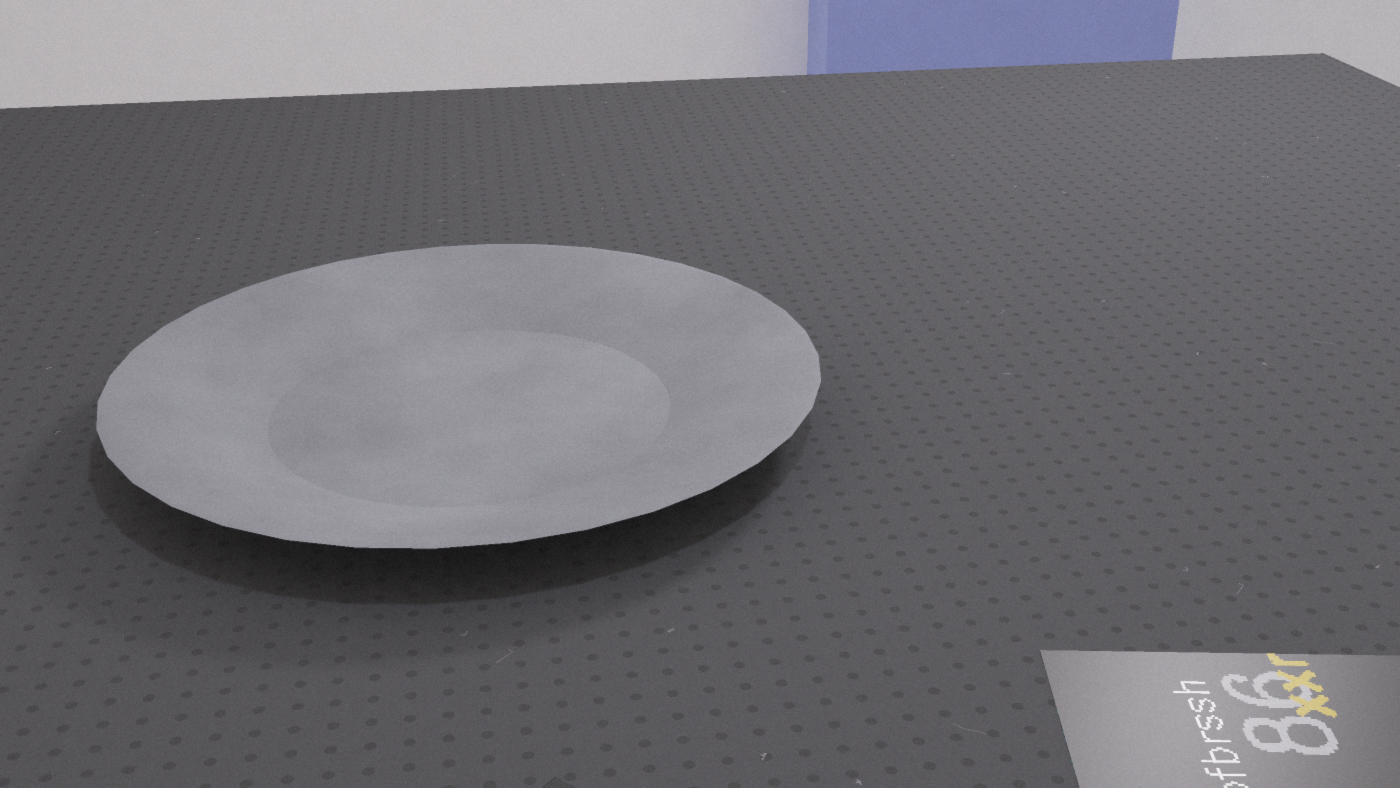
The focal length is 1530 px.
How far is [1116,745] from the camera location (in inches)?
13.02

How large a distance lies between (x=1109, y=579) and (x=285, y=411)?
24.9 centimetres

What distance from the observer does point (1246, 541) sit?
407mm

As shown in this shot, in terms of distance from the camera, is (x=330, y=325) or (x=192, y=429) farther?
(x=330, y=325)

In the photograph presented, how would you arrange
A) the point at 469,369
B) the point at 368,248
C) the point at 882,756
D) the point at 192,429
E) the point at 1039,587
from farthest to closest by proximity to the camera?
the point at 368,248 > the point at 469,369 > the point at 192,429 > the point at 1039,587 > the point at 882,756

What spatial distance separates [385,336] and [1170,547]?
0.265m

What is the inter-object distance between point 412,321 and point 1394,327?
342mm

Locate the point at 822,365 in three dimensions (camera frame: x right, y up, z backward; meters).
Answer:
(0.041, 0.009, -0.510)

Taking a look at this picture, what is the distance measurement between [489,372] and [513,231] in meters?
0.147

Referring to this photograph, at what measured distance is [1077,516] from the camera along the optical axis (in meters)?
0.419

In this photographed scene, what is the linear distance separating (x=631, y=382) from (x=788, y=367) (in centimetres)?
5.3

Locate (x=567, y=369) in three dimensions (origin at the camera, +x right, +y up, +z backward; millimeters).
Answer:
(-43, 8, -498)

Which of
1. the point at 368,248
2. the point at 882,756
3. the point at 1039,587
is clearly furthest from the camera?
the point at 368,248

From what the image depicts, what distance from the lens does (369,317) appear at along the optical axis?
525 mm

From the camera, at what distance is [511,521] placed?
0.391 m

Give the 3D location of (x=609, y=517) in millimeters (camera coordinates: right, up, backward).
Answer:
(-23, -31, -383)

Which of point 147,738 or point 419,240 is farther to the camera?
point 419,240

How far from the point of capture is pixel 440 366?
1.642 ft

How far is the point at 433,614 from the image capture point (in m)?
0.378

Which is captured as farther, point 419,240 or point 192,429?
point 419,240

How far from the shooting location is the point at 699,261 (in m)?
0.598

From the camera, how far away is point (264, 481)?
16.57 inches

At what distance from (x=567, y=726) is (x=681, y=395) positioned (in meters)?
0.159
